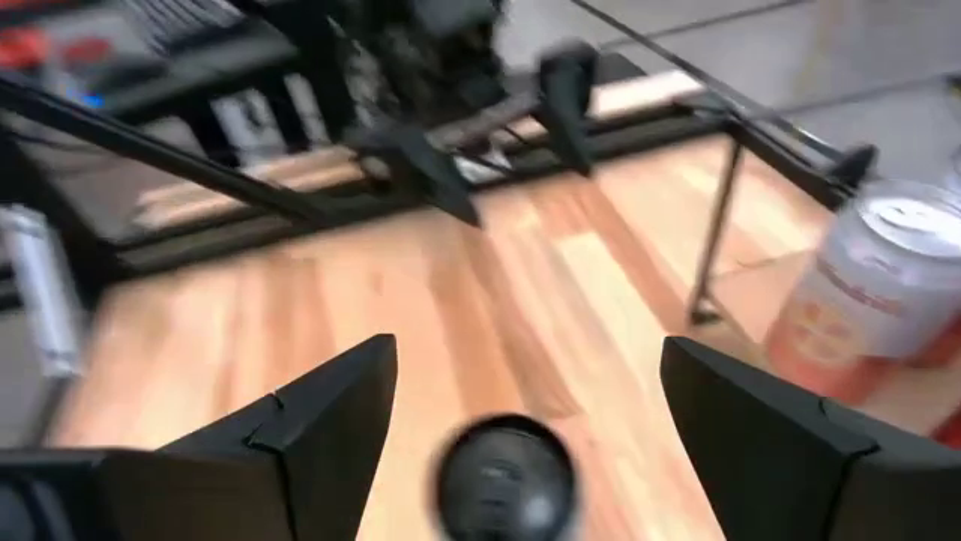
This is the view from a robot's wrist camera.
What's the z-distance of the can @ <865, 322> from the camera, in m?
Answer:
0.249 m
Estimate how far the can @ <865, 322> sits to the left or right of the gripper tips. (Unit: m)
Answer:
right: 0.185 m
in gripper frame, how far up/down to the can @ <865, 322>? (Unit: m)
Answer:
down: 0.055 m
